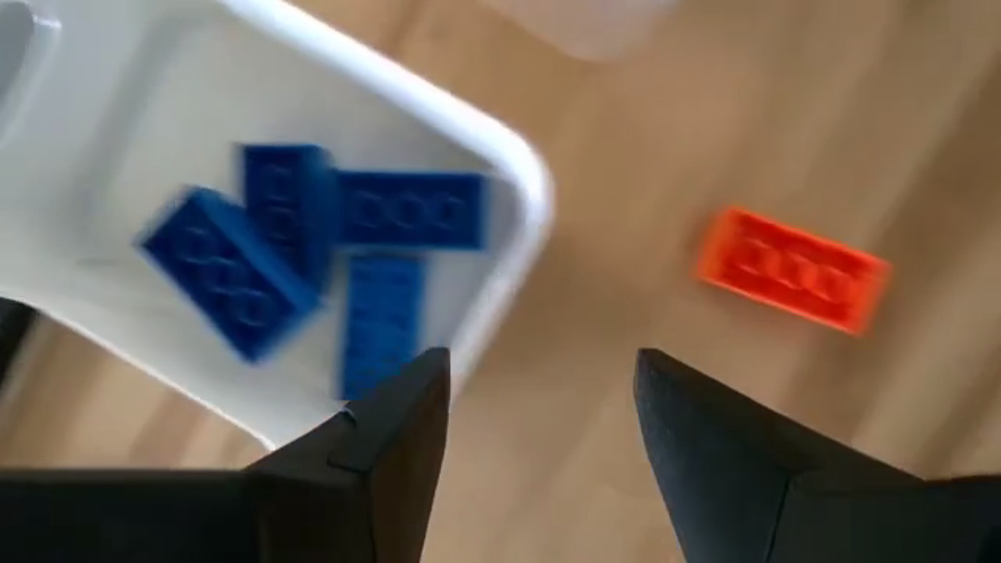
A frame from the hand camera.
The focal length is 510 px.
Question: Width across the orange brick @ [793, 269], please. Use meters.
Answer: roughly 0.03m

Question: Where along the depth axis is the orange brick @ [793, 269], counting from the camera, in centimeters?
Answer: roughly 21cm

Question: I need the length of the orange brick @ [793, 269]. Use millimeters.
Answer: roughly 84mm

